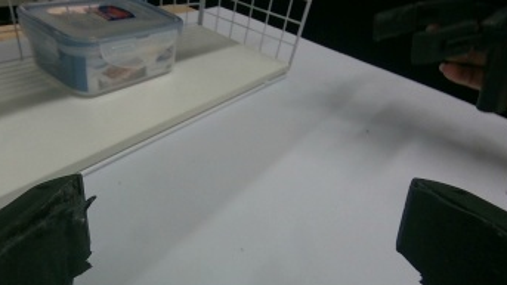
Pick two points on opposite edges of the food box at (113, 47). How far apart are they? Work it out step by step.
Real span ≈ 12.5 cm
Edges: (31, 47), (176, 47)
Span in pixels = 176 - 31 = 145 px
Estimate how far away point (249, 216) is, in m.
0.219
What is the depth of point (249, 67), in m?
0.380
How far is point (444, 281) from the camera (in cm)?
7.7
